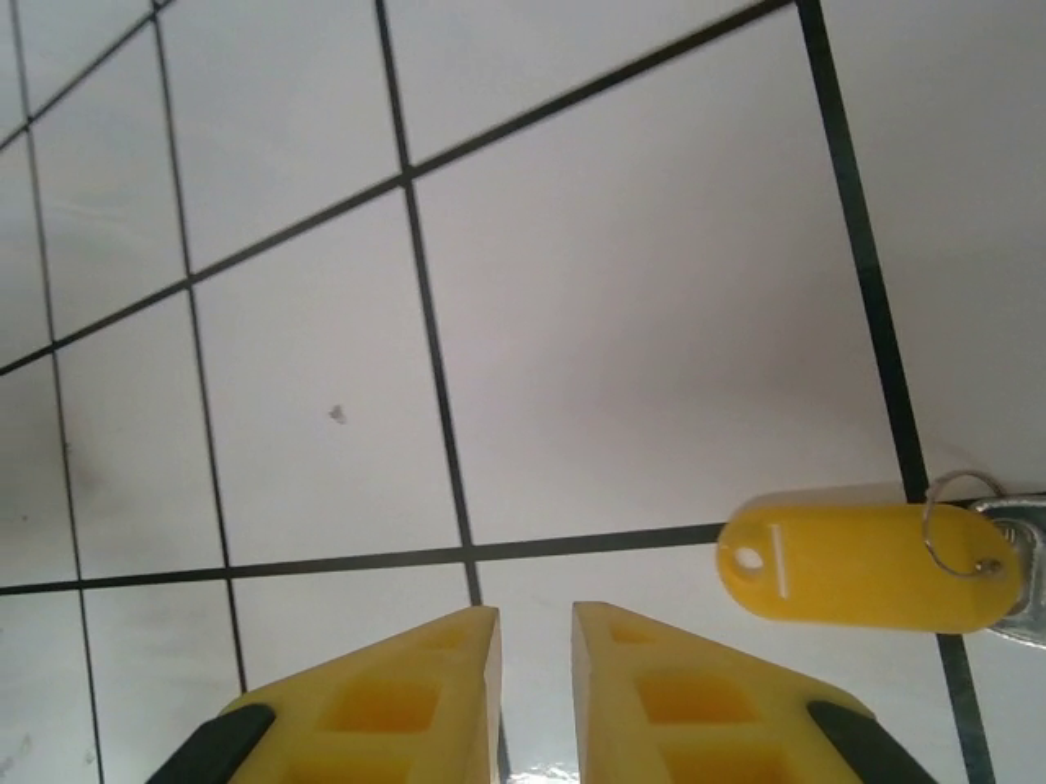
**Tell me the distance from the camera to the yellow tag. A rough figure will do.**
12 centimetres

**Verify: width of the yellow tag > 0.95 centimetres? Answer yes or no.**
yes

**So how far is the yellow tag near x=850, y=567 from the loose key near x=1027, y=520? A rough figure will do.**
3 centimetres

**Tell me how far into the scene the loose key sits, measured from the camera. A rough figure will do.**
10 centimetres

